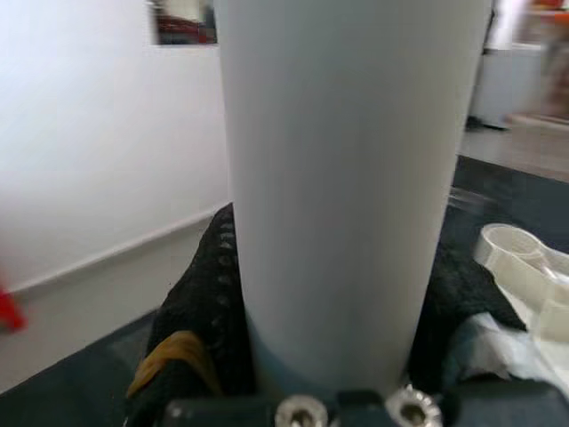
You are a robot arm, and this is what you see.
Input: How far is the surface at (391, 119) from the surface at (407, 350)?
Output: Around 1.6 inches.
Input: Estimate how far from the lens the surface at (283, 65) is.
Output: That's 2.2 inches.
Input: Give me the depth of the surface at (407, 350).
Output: 2.5 inches.
Input: Can you estimate how far the surface at (283, 65) is from the surface at (405, 370)?
Output: 2.2 inches or so.
Input: How far is the surface at (405, 370) from me, looking through this camera?
Output: The camera is 2.5 inches from the surface at (405, 370).
Input: Camera-to-surface at (391, 119) range?
Output: Depth: 2.2 inches.
